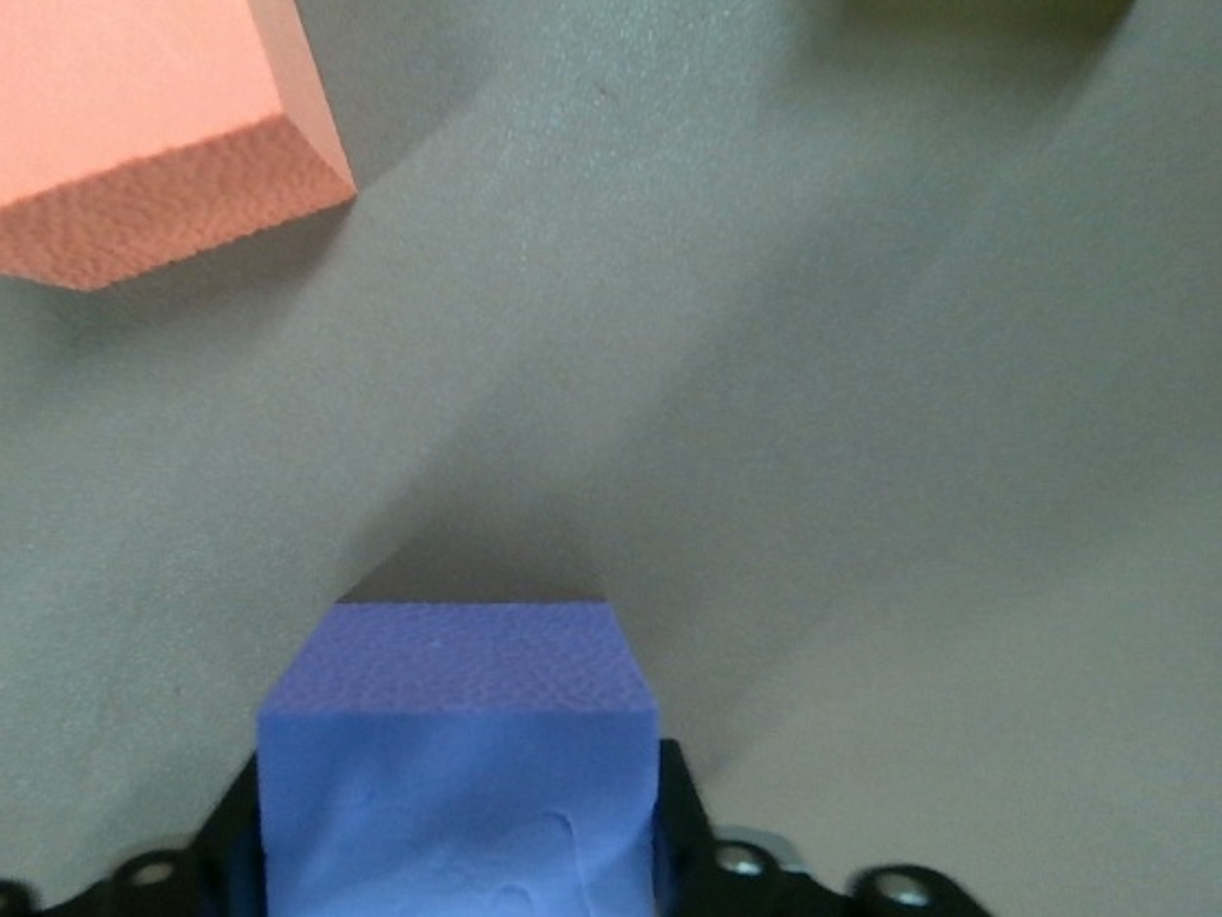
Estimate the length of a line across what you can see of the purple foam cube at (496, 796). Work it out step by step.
Physical size ≈ 5.6 cm
Opposite edges: (262, 796), (654, 796)
Apparent size = 654 - 262 = 392 px
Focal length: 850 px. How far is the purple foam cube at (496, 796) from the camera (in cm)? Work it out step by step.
Depth = focal length · physical size / apparent size = 850 · 5.6 / 392 = 12.1 cm
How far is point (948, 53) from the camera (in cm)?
17.2
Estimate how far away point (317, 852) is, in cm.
12.1
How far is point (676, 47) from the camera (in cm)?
17.2
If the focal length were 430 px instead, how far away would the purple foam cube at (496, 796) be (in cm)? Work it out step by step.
Depth = focal length · physical size / apparent size = 430 · 5.6 / 392 = 6.1 cm
